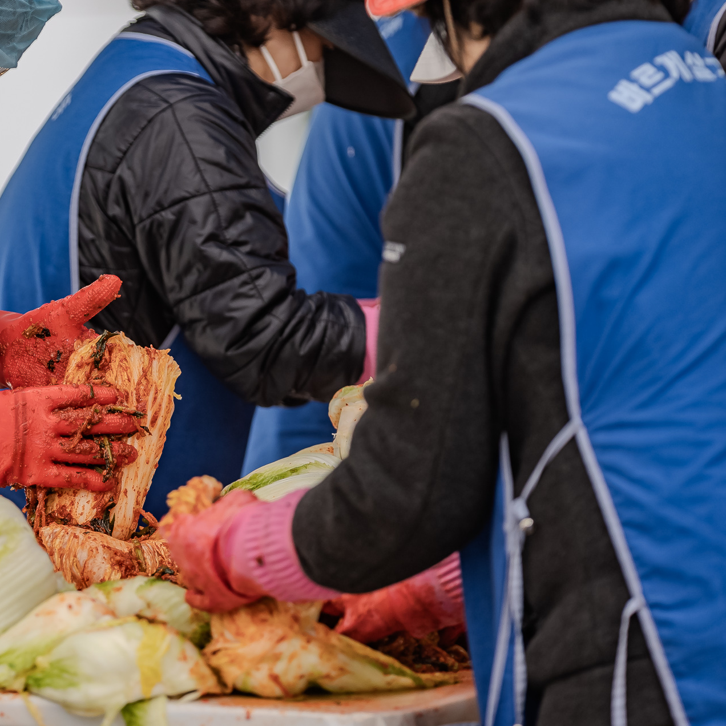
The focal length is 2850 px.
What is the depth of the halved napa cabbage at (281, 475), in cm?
494.5
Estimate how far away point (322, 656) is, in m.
4.180
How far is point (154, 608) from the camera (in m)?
4.402
